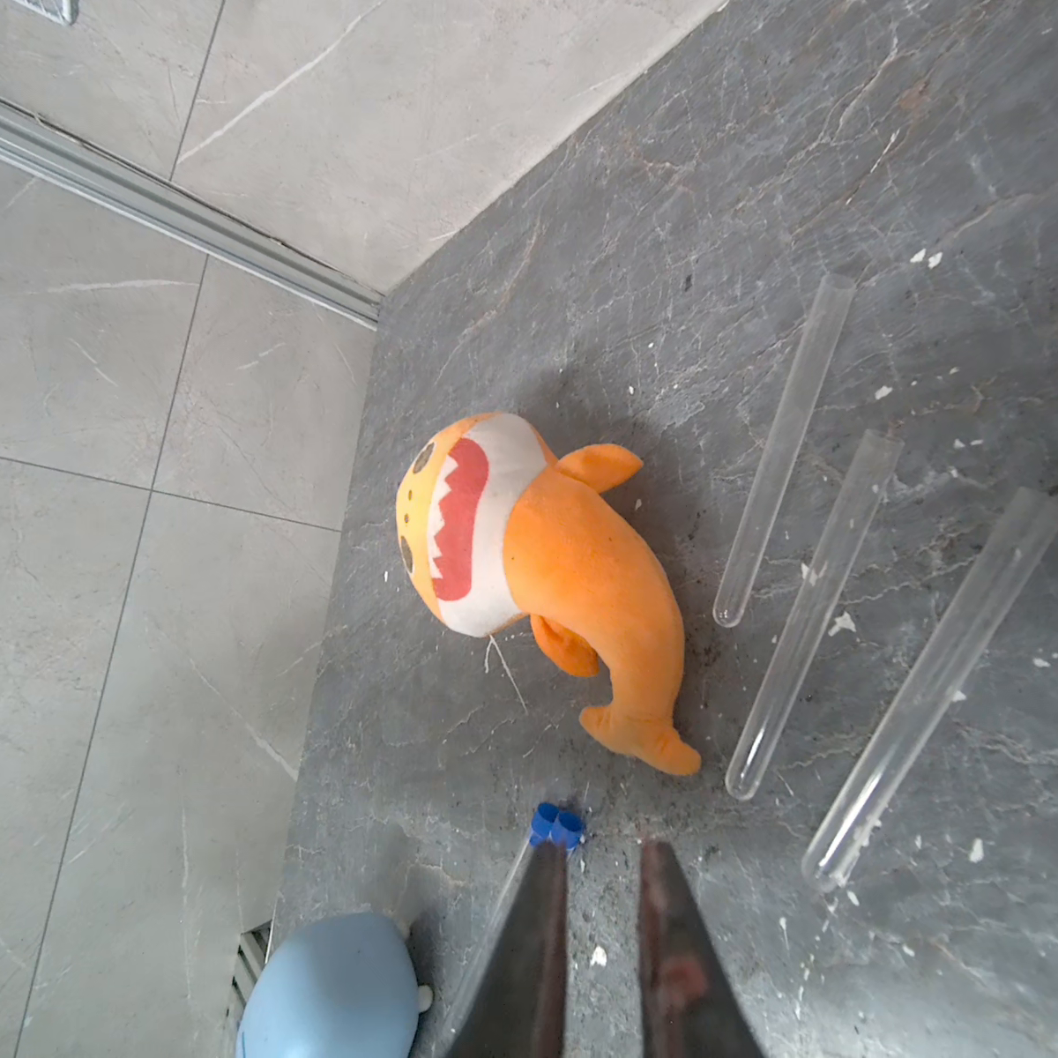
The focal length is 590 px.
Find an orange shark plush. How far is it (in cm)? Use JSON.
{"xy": [511, 538], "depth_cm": 29.0}
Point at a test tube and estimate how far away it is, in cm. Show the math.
Position in the image: (1034, 516)
Endpoints: (812, 883), (1045, 497)
Apparent span = √((1045 - 812)² + (883 - 497)²) = 451 px
Real span ≈ 15.4 cm
Depth = focal length × real span / apparent span = 590 × 15.4 / 451 = 20.1 cm
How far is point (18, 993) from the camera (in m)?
0.53
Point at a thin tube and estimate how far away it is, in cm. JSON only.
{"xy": [829, 314], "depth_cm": 26.1}
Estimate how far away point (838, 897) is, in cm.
21.7
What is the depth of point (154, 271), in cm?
63.6
